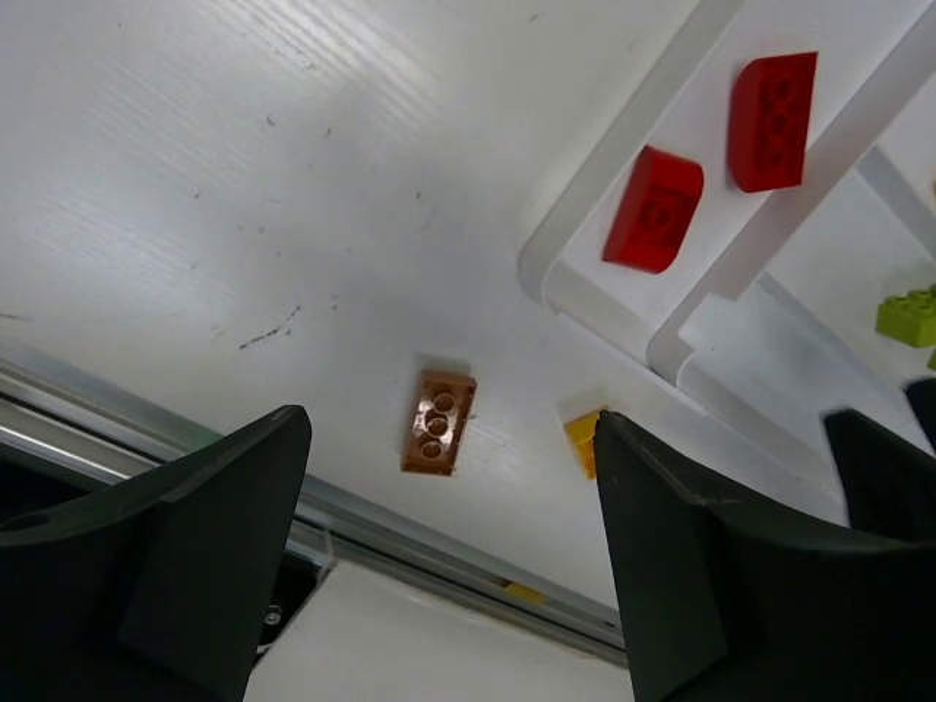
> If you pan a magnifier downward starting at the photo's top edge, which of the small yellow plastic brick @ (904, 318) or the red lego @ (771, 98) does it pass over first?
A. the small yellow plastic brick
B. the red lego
B
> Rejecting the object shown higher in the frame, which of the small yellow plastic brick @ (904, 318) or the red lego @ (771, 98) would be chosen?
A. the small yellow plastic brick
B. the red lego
A
